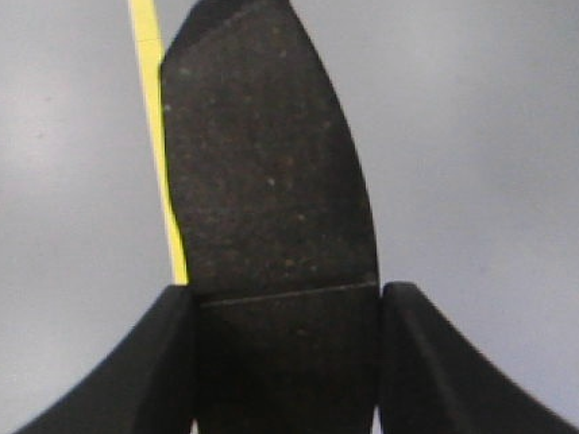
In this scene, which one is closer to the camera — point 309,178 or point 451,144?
point 309,178

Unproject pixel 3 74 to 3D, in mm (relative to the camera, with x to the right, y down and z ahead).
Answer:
(-561, -279, 1291)

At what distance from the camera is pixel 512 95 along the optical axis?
4.890 feet

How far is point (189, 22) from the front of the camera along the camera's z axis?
0.383 feet

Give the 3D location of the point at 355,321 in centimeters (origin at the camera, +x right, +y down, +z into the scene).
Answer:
(1.1, 1.8, 11.8)

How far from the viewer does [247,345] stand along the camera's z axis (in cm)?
11.8

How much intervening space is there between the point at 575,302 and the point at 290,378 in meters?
1.354

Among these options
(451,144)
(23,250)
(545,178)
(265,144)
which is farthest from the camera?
(545,178)

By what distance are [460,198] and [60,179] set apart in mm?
803

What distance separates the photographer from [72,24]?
1373mm

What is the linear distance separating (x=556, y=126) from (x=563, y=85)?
112 mm

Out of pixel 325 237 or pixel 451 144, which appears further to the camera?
pixel 451 144

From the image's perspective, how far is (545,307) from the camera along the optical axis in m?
1.338

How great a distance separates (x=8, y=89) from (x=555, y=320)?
45.51 inches

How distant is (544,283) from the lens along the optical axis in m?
1.359

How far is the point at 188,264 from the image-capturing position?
0.117 metres

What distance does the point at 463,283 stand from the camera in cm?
134.4

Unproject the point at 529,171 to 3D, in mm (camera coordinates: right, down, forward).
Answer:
(532, -101, 1478)

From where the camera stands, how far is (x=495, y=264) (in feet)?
4.496

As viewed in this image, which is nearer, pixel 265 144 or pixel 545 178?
pixel 265 144

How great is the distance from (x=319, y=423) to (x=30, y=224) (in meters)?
1.093

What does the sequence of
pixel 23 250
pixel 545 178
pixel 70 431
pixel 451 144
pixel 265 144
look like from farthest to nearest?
pixel 545 178 → pixel 451 144 → pixel 23 250 → pixel 265 144 → pixel 70 431
